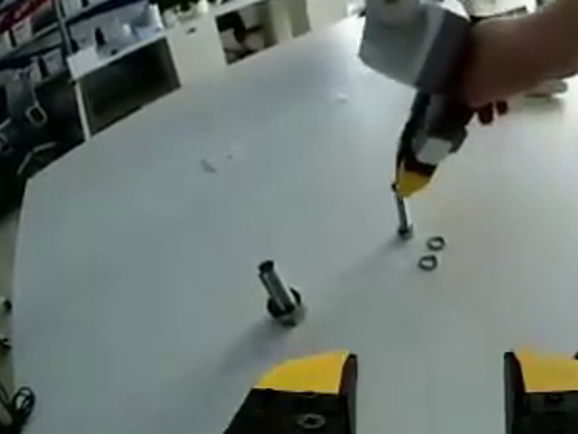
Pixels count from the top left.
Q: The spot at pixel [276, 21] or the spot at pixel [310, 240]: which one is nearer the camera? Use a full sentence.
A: In the depth comparison of the spot at pixel [276, 21] and the spot at pixel [310, 240], the closer one is the spot at pixel [310, 240].
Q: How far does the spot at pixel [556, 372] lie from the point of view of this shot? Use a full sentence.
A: Looking through the camera, the spot at pixel [556, 372] is about 81 mm away.
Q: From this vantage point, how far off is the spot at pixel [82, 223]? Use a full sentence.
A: The camera is separated from the spot at pixel [82, 223] by 670 mm.
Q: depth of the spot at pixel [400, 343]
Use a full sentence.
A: The image puts the spot at pixel [400, 343] at a depth of 317 mm.
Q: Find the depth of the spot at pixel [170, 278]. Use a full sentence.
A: The camera's distance to the spot at pixel [170, 278] comes out to 481 mm.
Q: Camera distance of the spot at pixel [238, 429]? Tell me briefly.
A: The spot at pixel [238, 429] sits 80 mm from the camera.
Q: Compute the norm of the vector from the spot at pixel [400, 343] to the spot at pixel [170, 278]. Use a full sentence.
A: The estimated distance from the spot at pixel [170, 278] to the spot at pixel [400, 343] is 290 mm.
